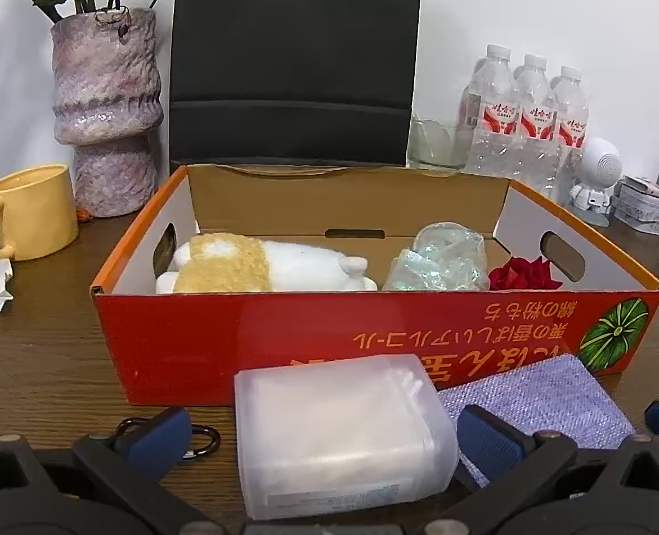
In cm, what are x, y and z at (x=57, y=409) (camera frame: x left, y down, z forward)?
(15.0, 7.5, 18.7)

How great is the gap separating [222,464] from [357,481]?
0.07m

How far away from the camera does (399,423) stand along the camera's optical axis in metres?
0.15

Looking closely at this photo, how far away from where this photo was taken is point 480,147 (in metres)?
0.51

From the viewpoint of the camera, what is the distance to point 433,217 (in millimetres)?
413

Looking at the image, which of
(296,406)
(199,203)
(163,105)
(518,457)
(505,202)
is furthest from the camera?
(163,105)

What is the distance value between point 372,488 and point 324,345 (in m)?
0.07

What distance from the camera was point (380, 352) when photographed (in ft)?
0.63

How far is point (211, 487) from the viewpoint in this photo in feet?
0.53

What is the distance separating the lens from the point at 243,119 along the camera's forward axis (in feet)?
1.35

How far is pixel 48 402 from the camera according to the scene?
0.626 feet

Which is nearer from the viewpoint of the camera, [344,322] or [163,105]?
[344,322]

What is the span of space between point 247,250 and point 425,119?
39.7cm

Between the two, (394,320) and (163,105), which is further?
(163,105)

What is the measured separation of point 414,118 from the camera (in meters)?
0.54

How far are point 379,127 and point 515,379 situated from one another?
0.31m

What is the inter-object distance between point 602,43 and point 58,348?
78.5cm

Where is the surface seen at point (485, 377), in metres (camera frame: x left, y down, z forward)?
(-0.079, 0.054, 0.196)

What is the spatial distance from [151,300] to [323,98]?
318 mm

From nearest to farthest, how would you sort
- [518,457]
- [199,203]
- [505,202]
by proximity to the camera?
[518,457]
[199,203]
[505,202]

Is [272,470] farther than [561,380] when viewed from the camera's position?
No

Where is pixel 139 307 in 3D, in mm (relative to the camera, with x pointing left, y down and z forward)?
(81, 16, 165)

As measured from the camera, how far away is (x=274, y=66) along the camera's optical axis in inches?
15.47
